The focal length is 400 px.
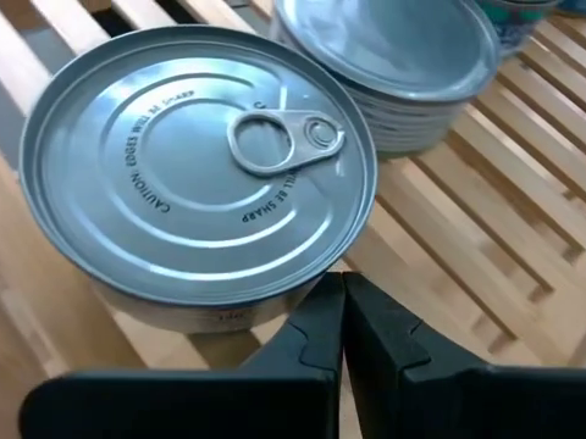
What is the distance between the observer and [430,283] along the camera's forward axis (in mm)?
131

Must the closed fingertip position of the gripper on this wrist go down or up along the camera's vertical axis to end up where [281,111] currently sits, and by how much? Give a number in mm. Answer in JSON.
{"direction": "up", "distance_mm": 49}

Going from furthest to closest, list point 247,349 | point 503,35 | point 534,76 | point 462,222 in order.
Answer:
point 534,76 > point 503,35 > point 462,222 > point 247,349

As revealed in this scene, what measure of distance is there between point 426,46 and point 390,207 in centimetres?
5.8

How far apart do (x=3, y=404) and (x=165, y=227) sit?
0.208ft

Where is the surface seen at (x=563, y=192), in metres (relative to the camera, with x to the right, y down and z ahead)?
(0.118, -0.012, 0.166)

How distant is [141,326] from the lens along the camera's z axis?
112 millimetres

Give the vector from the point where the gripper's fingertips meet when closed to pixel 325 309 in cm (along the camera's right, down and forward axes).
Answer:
(-0.8, -0.2, -2.9)

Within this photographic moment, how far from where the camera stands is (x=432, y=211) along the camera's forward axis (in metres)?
0.14

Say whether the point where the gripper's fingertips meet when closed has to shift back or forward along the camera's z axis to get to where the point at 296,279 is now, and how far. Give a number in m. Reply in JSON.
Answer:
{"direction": "back", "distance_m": 0.019}

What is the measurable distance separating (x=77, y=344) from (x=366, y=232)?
0.304 ft

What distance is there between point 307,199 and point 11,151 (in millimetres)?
101

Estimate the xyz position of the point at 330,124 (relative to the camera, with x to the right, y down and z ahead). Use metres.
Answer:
(0.010, -0.026, 0.108)

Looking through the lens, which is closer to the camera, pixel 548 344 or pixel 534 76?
pixel 548 344

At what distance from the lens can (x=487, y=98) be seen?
0.18m

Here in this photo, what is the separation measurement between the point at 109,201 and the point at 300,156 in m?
0.05

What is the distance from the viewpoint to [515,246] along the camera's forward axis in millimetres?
145

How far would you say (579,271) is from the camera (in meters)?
0.14

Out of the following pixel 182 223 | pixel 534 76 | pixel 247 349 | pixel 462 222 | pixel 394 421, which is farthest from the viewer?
pixel 534 76

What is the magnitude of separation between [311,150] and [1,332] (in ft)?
0.31

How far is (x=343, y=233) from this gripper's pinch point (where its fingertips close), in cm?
2.0

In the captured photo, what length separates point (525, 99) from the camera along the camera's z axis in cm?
18.7

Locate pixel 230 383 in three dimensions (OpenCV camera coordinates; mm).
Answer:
(-5, 14, 35)

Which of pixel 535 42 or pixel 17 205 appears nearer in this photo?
pixel 17 205

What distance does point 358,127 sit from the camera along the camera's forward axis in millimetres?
110

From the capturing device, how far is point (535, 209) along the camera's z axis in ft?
0.52
